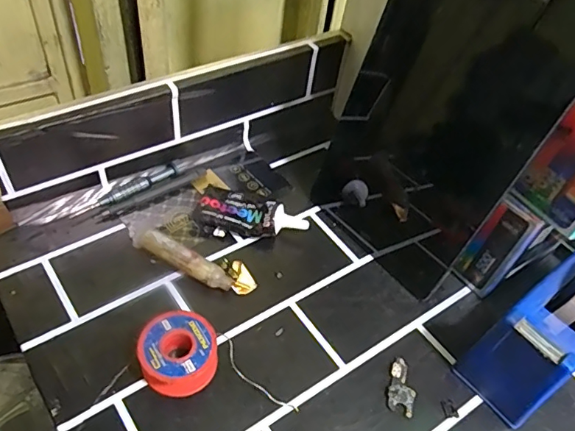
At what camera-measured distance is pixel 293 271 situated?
16.76 inches

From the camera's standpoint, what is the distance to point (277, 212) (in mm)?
436

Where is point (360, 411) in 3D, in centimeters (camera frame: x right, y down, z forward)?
(5.1, 14.0, 34.6)

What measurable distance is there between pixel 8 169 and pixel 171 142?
141mm

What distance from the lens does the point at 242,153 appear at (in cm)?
52.1

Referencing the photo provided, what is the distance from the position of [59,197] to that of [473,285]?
0.37 metres

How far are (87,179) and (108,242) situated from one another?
0.06 meters

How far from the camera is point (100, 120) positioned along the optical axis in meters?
0.40

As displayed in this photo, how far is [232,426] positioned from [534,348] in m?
0.20

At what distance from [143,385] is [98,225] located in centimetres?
15.6

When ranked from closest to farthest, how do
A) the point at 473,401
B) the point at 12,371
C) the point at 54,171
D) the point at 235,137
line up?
1. the point at 473,401
2. the point at 54,171
3. the point at 235,137
4. the point at 12,371

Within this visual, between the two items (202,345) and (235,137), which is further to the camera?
(235,137)

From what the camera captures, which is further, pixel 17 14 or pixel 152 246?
pixel 17 14

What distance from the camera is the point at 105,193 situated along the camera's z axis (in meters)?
0.45

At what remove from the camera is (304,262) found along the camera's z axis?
43.6cm

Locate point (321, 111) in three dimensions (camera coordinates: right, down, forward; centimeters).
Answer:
(3.6, -11.5, 56.3)

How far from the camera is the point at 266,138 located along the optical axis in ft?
1.77

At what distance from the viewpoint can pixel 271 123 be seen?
531mm

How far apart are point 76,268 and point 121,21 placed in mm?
539

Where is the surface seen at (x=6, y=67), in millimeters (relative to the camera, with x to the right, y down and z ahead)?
(-503, -264, 876)

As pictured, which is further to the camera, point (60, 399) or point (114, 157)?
point (114, 157)

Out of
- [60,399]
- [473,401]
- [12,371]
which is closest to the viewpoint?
[60,399]

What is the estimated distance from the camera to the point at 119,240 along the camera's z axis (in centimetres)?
42.5
